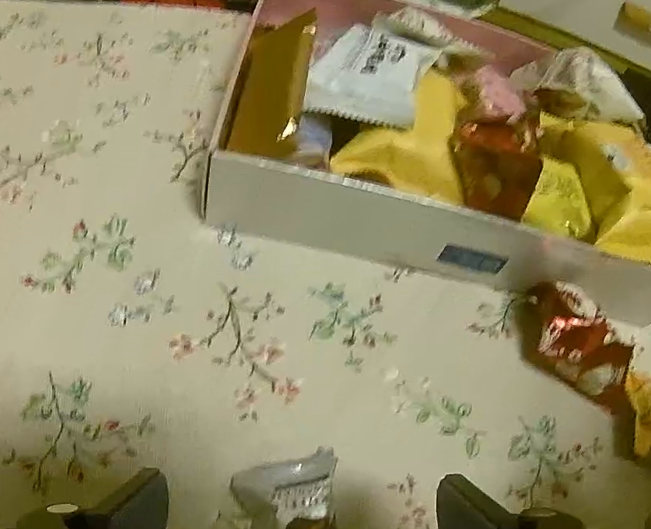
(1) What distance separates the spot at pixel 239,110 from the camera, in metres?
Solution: About 0.259 metres.
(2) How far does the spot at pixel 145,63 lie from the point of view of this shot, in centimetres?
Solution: Its depth is about 31.9 centimetres.
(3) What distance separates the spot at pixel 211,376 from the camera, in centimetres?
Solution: About 21.3 centimetres from the camera.
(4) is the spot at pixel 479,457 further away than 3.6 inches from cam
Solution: yes
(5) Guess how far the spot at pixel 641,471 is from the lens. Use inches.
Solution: The spot at pixel 641,471 sits about 9.2 inches away.
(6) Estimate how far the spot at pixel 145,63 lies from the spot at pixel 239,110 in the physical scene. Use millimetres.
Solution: About 102 millimetres.
